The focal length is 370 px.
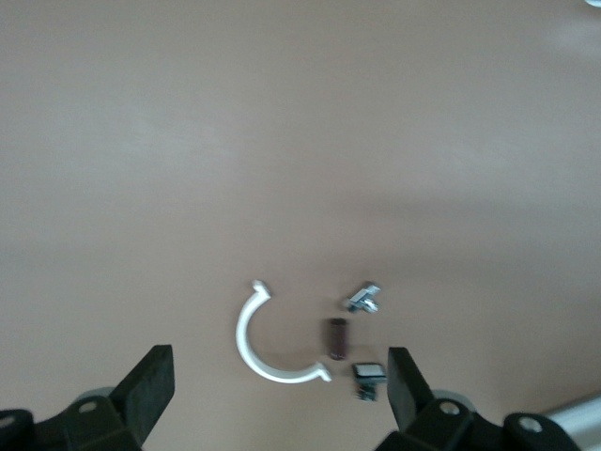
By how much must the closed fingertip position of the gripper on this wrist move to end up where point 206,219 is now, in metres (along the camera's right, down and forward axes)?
(-0.139, -0.078, 0.395)

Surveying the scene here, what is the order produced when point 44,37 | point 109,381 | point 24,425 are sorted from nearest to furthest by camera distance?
1. point 24,425
2. point 44,37
3. point 109,381

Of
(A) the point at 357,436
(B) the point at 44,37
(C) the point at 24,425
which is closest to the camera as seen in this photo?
(C) the point at 24,425

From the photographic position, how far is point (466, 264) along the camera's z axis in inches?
23.38

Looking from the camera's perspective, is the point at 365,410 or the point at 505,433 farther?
the point at 365,410

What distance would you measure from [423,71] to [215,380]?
0.59 metres

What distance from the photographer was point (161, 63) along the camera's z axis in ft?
1.70

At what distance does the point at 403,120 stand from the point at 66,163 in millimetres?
508

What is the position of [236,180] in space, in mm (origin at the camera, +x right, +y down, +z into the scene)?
(-102, -74, 552)

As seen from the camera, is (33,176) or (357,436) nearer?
(33,176)

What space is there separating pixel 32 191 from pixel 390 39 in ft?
1.89

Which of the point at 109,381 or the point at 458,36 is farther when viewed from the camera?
the point at 109,381

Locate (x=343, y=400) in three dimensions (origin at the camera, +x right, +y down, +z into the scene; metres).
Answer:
(0.068, 0.293, 0.621)

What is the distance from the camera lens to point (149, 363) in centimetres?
13.0

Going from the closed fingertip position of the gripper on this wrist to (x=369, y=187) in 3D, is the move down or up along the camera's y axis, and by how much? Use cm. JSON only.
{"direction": "up", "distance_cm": 12.8}

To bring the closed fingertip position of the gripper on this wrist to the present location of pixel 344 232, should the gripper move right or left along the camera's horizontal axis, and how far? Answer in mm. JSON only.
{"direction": "right", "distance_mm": 74}

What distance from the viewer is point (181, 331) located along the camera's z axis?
0.58 metres

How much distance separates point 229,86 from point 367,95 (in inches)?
8.04

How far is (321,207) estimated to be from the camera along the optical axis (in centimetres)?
56.6

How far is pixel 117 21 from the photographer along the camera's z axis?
0.51 metres

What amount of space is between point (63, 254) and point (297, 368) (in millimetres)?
411

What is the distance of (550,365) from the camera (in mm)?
634

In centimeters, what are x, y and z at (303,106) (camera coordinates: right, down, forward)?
(0.0, -18.3, 54.0)

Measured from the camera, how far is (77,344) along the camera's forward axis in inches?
22.81

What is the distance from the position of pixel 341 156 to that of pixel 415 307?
0.28 metres

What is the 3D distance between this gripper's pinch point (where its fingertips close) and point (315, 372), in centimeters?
46.4

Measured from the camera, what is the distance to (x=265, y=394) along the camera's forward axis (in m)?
0.61
